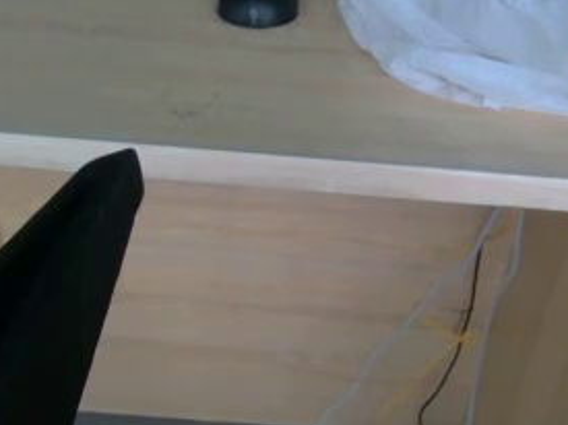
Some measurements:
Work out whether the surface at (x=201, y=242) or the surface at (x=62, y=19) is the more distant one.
The surface at (x=201, y=242)

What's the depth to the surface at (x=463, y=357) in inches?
~40.2 inches

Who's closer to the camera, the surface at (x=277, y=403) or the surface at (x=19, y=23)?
The surface at (x=19, y=23)

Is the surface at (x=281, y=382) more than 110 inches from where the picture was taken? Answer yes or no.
No

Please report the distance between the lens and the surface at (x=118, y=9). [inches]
~16.8 inches

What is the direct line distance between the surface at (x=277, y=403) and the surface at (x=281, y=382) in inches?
~2.3 inches

